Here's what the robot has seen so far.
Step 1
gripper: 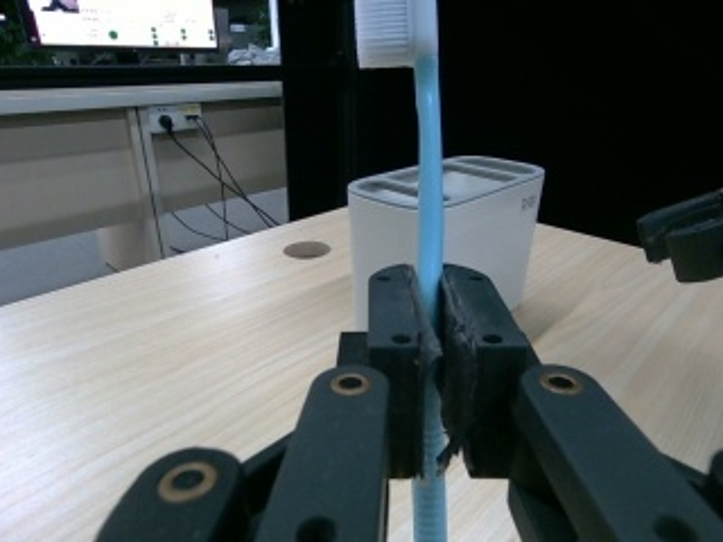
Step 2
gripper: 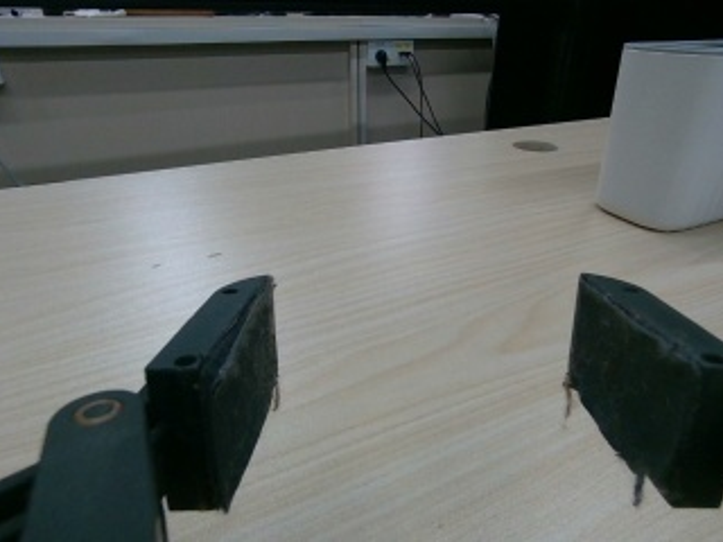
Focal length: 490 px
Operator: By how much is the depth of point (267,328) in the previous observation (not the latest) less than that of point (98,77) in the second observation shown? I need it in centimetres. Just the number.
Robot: 92.3
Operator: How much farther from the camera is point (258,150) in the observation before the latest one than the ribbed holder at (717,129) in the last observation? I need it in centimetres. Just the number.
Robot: 147.0
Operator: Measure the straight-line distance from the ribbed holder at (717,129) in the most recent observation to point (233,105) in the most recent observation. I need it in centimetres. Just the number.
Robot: 138.0
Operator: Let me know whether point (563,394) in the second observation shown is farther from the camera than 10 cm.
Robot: Yes
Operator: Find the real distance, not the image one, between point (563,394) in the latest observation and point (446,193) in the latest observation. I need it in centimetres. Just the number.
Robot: 23.0
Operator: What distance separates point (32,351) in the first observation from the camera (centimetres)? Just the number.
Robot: 34.3
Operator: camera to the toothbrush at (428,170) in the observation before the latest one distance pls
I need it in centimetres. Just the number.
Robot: 9.9
